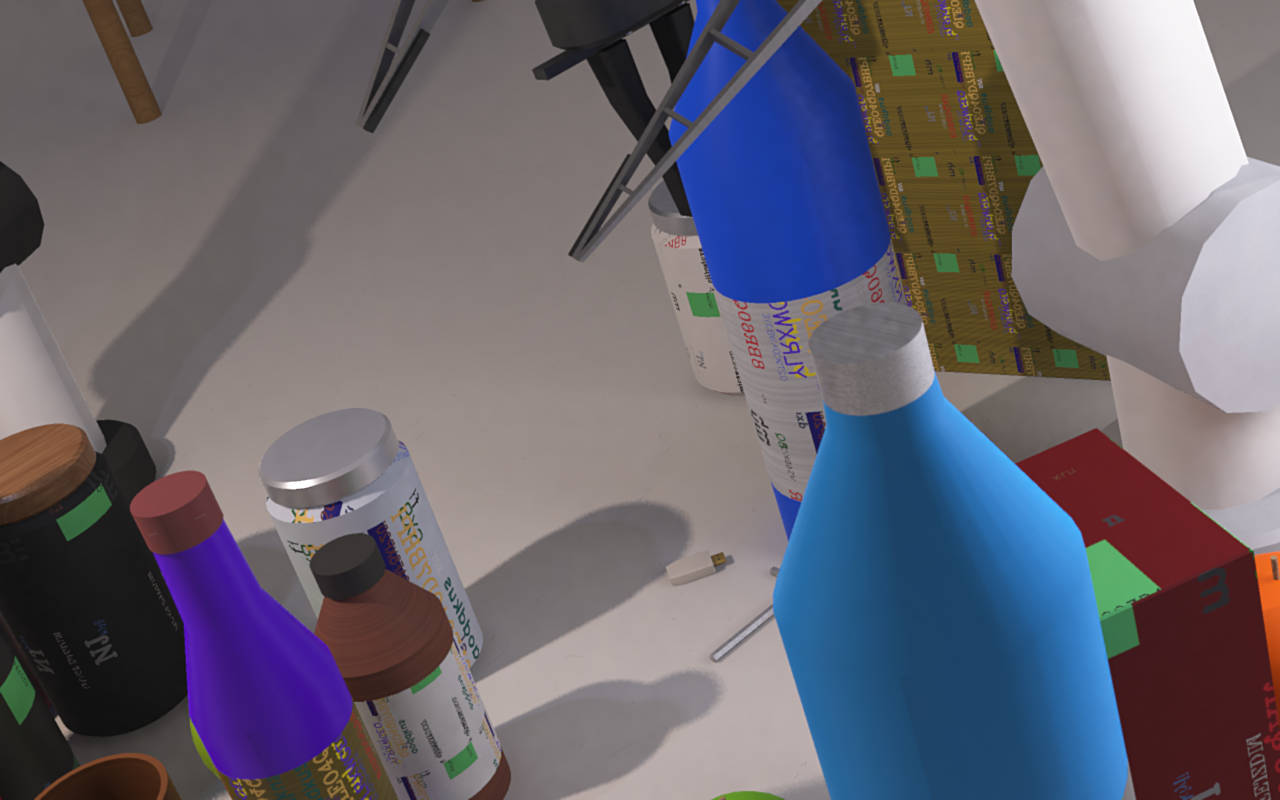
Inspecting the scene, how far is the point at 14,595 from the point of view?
931 mm

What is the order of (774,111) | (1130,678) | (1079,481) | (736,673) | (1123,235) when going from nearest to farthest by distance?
(1130,678) → (1079,481) → (1123,235) → (774,111) → (736,673)

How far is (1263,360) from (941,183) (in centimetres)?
26.0

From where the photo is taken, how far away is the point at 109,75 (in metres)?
2.16

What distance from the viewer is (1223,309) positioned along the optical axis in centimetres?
75.1

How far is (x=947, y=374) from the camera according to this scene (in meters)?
1.06

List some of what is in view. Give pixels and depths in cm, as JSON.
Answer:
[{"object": "bottle", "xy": [406, 677], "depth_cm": 79.5}, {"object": "plug", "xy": [694, 567], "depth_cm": 95.3}]

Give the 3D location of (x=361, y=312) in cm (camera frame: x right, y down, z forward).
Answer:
(-20.6, -6.5, 136.7)

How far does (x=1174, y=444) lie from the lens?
0.82m

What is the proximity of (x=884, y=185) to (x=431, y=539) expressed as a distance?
31.8 cm

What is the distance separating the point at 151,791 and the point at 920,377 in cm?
49.4

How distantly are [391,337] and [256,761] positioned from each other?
629 millimetres

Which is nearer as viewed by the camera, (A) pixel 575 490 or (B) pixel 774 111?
(B) pixel 774 111

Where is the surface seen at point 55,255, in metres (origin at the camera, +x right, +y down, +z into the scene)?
(-0.528, -0.131, 1.668)

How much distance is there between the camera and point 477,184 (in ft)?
5.00

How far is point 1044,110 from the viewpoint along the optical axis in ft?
2.42

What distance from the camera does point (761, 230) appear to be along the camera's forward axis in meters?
0.83

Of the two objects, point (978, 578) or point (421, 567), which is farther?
point (421, 567)
